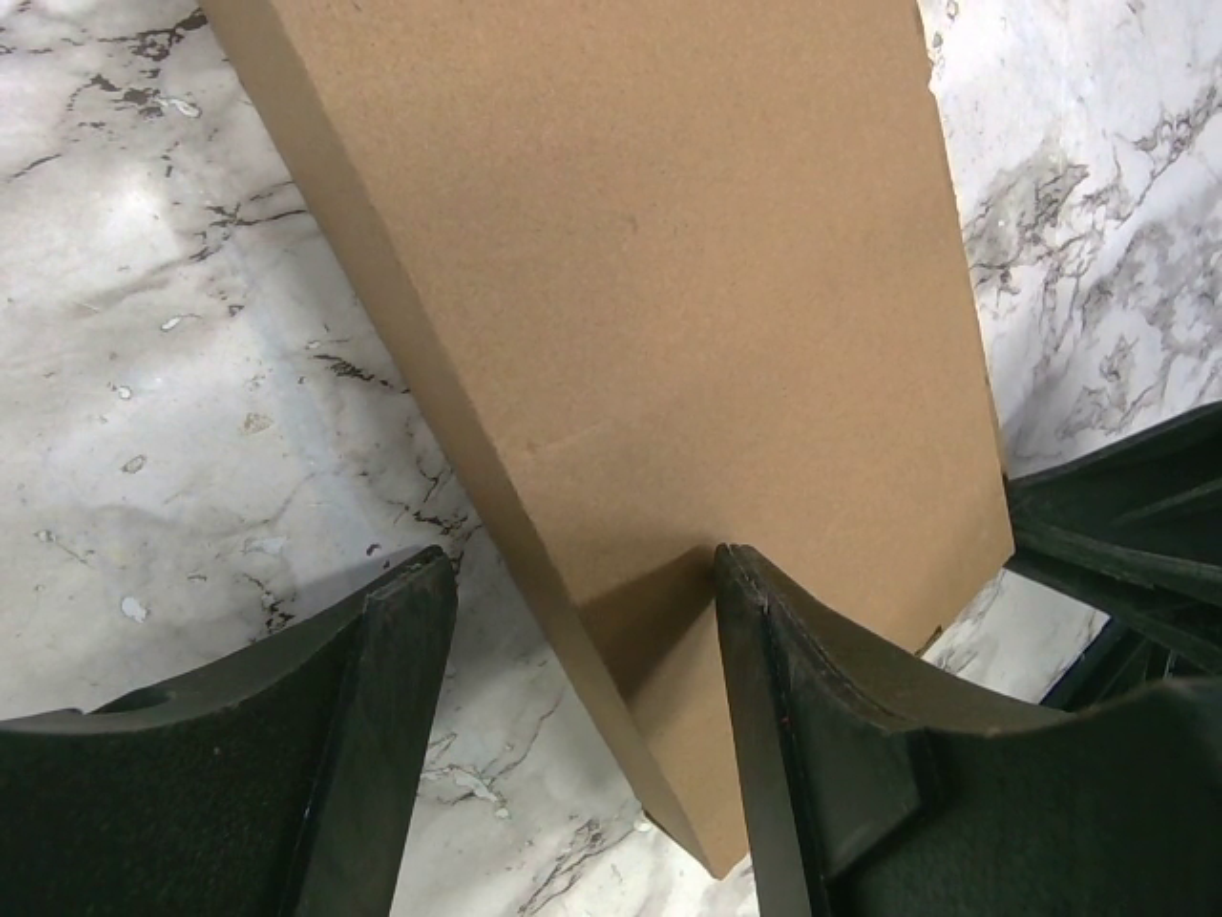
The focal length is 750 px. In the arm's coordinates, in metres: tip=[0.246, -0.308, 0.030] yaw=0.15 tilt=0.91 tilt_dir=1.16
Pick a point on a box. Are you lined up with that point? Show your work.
Box: at (646, 243)
Spot straight below the gripper: (581, 561)
Gap right in the image: about 0.003 m
Gap up in the image: about 0.059 m
Image right, in the arm's axes = (cos(yaw), sin(yaw)) = (cos(0.15), sin(0.15)) = (0.989, 0.149)
Image up, in the arm's axes = (-sin(yaw), cos(yaw)) = (-0.149, 0.989)
Move = gap right * image right + gap up * image up = 0.003 * (0.989, 0.149) + 0.059 * (-0.149, 0.989) = (-0.006, 0.059) m
New position = tip + move = (0.246, -0.308) + (-0.006, 0.059) = (0.240, -0.249) m
Length of the move = sqrt((-0.006)^2 + 0.059^2) = 0.059 m
Lined up (within 0.02 m)? 0.059 >= 0.02, so no
